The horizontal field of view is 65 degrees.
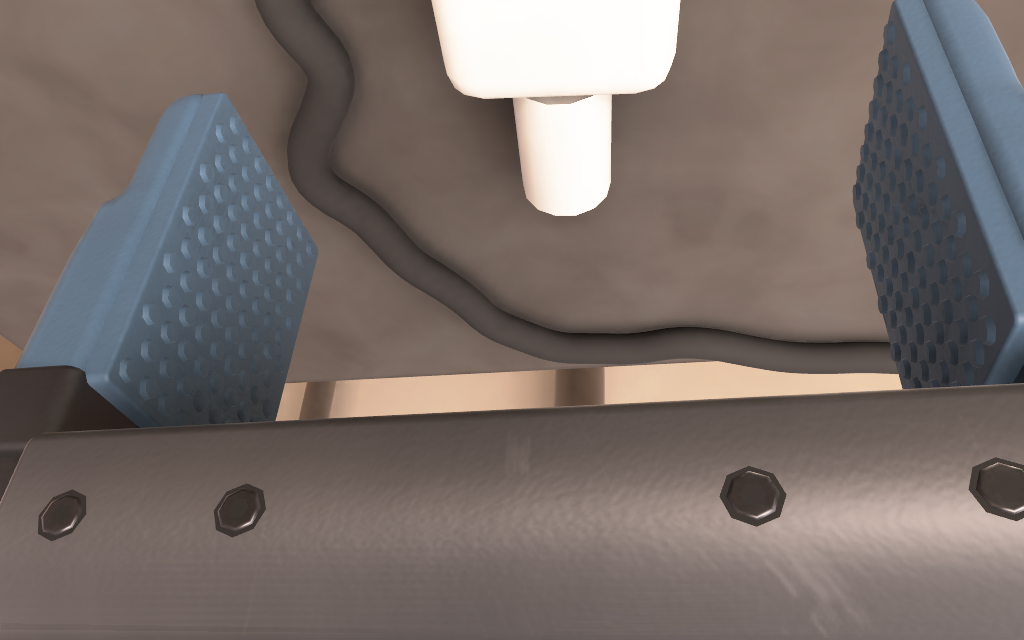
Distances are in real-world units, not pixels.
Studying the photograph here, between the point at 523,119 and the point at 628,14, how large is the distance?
48 millimetres

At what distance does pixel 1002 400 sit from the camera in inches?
2.45

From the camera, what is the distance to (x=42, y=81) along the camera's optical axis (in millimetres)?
258

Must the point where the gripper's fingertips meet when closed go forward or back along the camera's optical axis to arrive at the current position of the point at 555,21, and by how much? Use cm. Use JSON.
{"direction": "forward", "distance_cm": 5.9}

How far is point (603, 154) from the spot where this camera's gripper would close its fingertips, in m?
0.11

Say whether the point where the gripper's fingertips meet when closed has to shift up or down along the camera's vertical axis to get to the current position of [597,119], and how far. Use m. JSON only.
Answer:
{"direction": "up", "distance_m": 0.028}

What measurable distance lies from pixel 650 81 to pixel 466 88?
4.7 cm

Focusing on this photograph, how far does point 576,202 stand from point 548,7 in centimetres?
7.1

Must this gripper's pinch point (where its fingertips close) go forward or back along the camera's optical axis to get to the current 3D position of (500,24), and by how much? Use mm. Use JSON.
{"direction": "forward", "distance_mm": 60}

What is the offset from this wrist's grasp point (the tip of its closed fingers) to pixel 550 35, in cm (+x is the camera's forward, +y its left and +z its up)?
(6.2, -0.3, 4.0)

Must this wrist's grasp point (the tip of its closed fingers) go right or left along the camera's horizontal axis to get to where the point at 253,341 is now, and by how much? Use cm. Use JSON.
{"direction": "left", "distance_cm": 4.7}

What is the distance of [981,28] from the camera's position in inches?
3.81

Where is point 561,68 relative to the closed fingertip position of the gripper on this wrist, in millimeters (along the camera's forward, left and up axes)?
(70, -6, 35)

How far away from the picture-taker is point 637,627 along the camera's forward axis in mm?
58

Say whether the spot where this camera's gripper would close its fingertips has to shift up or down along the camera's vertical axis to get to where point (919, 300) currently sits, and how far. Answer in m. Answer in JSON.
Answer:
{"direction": "down", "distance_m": 0.025}

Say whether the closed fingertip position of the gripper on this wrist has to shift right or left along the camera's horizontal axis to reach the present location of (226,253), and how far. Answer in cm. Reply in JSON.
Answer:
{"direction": "left", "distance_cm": 4.9}

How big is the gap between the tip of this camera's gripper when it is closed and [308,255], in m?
0.05

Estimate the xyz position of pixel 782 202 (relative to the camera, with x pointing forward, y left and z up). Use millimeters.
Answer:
(285, -96, 42)

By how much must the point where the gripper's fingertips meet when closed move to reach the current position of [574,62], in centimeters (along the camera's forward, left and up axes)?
(6.8, -0.9, 3.6)

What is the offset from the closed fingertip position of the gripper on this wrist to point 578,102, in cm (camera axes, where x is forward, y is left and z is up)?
(8.4, -1.1, 3.0)
